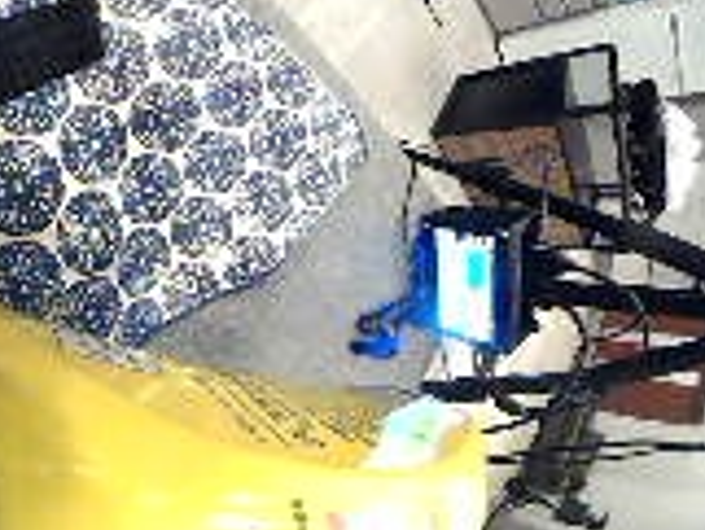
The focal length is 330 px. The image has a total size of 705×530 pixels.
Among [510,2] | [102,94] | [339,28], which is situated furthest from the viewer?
[510,2]

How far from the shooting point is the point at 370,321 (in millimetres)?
305

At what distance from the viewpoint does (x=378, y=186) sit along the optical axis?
0.295 meters

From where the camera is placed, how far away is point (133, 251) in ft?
0.515

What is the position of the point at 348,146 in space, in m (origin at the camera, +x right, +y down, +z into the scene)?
(-0.003, -0.084, 0.225)

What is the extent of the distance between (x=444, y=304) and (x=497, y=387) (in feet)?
0.392

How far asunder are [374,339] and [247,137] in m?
0.213

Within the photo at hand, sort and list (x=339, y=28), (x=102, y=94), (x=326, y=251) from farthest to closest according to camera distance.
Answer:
(x=339, y=28)
(x=326, y=251)
(x=102, y=94)

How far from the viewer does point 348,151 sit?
0.226 meters

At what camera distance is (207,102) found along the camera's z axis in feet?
0.507

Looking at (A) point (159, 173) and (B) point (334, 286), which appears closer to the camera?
(A) point (159, 173)

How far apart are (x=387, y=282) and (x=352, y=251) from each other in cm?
5.9

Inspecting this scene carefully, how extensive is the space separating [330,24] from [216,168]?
89.0 cm

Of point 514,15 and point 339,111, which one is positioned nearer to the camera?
point 339,111

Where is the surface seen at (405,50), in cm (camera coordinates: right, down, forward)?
(20.5, -76.3, 102.2)

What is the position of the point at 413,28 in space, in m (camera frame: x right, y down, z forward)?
(0.252, -0.880, 1.034)

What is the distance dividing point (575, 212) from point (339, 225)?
24.5 centimetres

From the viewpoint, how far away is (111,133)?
4.94 inches

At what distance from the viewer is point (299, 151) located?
0.665 feet

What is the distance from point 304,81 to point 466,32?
1588mm

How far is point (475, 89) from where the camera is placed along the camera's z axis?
118.5 cm

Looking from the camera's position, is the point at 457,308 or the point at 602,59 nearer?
the point at 457,308

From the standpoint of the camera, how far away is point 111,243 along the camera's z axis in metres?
0.139
